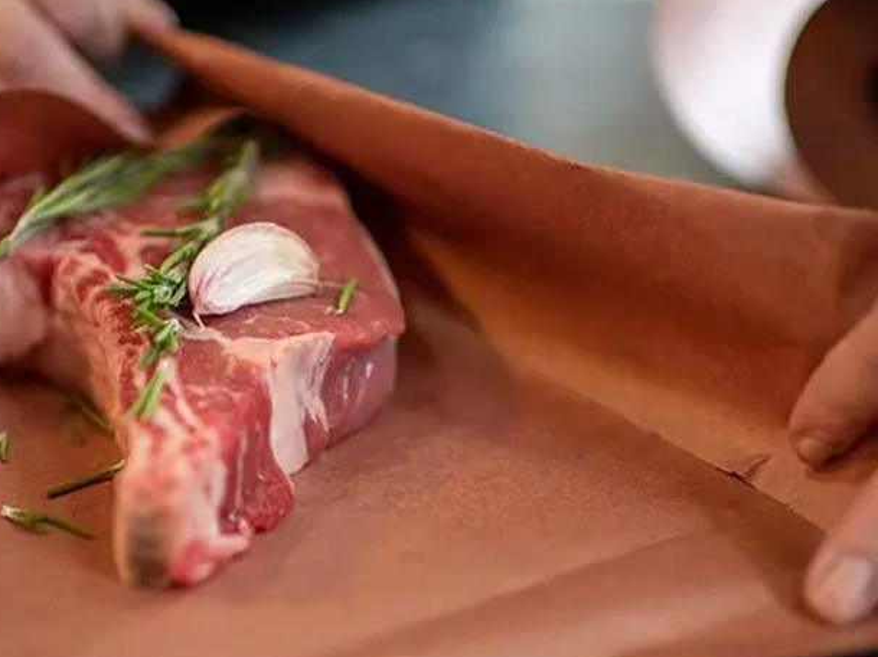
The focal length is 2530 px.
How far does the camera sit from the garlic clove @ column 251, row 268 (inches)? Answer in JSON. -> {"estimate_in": 26.4}
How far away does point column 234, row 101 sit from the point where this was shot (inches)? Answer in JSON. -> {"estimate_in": 31.0}
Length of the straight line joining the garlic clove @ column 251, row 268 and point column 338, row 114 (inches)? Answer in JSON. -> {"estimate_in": 3.3}
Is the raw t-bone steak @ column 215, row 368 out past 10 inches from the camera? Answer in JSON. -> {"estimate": true}
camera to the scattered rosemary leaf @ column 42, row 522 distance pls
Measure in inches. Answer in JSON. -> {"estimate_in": 25.3}
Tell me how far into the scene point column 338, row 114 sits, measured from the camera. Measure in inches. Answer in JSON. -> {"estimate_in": 29.0}
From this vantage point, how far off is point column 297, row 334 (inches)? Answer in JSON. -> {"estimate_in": 25.8}
